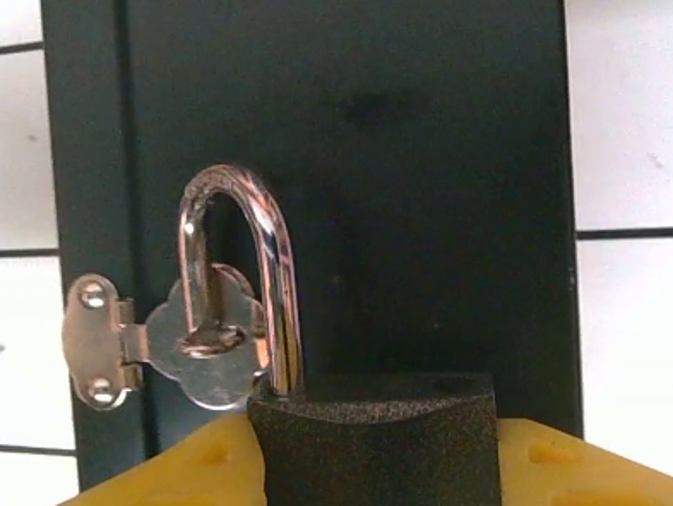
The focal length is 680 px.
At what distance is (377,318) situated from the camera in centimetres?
11.5

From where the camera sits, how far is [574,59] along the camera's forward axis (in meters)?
0.25

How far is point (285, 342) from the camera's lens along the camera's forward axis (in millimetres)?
94

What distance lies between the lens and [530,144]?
4.20 inches

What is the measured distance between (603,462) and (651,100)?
207 millimetres

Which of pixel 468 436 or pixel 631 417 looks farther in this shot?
pixel 631 417

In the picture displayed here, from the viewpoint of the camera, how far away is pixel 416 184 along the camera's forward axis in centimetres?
11.4

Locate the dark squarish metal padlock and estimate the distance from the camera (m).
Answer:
(379, 479), 0.079 m

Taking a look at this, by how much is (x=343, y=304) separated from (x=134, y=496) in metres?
0.05

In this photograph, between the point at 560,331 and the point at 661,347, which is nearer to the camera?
the point at 560,331

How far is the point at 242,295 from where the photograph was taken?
111 mm

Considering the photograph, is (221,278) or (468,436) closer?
(468,436)

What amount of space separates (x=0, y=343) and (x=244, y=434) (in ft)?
1.02

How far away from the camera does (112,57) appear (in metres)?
0.13

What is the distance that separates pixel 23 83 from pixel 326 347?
281 millimetres

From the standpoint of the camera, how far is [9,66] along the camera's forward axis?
33.3 cm

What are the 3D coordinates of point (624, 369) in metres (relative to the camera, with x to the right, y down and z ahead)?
(0.112, 0.045, 0.260)

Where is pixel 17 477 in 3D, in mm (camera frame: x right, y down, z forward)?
(-162, 114, 359)
